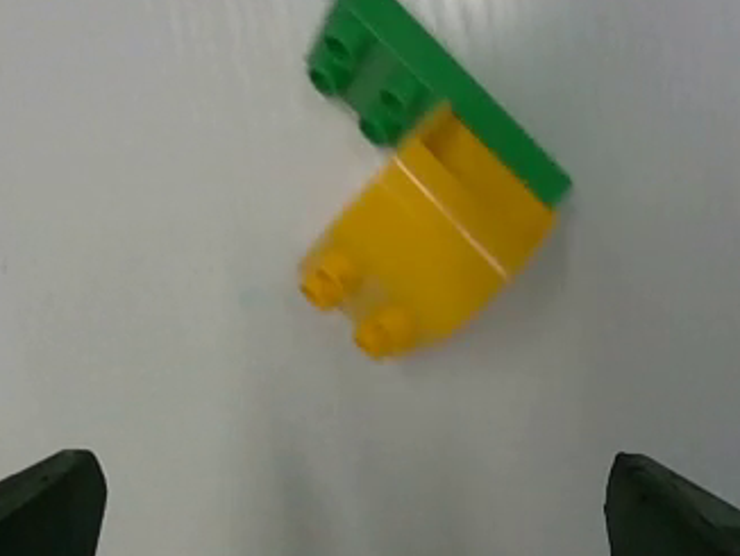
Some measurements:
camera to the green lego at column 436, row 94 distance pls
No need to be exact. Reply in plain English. Its depth is about 19 centimetres.
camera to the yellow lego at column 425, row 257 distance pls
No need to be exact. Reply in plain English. Its depth is about 17 centimetres.
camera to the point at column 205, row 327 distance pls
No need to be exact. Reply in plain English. Its depth is about 24 centimetres.
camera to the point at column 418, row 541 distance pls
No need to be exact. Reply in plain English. Its depth is about 24 centimetres.
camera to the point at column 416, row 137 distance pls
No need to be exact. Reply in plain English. Its depth is about 17 centimetres.
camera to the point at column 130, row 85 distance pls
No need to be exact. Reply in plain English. Its depth is about 23 centimetres.
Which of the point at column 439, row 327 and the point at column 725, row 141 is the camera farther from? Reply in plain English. the point at column 725, row 141
